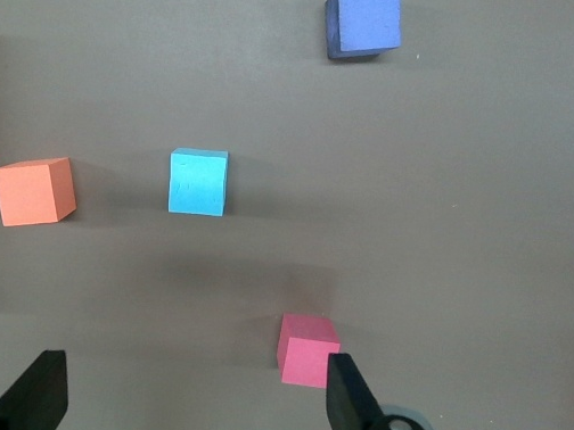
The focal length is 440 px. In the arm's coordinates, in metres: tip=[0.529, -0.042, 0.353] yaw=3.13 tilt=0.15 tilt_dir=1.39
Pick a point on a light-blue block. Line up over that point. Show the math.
Light-blue block: at (198, 171)
Going straight down, the gripper lands at: (223, 190)
Gap right in the image ≈ -0.024 m
Gap up in the image ≈ 0.020 m
Image right, in the arm's axes = (cos(yaw), sin(yaw)) = (cos(3.13), sin(3.13)) = (-1.000, 0.012)
Image up, in the arm's axes = (-sin(yaw), cos(yaw)) = (-0.012, -1.000)
Move = gap right · image right + gap up · image up = -0.024 · (-1.000, 0.012) + 0.020 · (-0.012, -1.000) = (0.024, -0.020) m
Target = tip + move = (0.529, -0.042) + (0.024, -0.020) = (0.553, -0.062) m
Length of the move = √(0.024² + (-0.020)²) = 0.031 m
Lined up before moving (within 0.02 m)? 0.031 ≥ 0.02, so no
